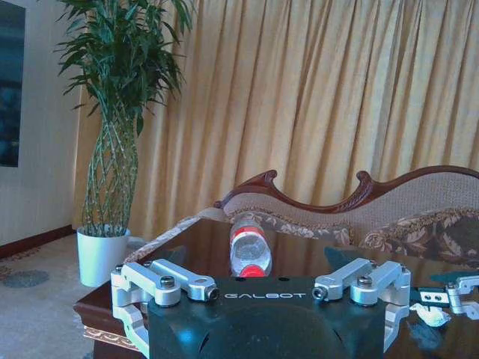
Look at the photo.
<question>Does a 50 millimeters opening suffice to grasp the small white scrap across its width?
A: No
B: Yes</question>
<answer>B</answer>
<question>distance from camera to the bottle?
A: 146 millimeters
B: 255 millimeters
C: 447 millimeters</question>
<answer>C</answer>
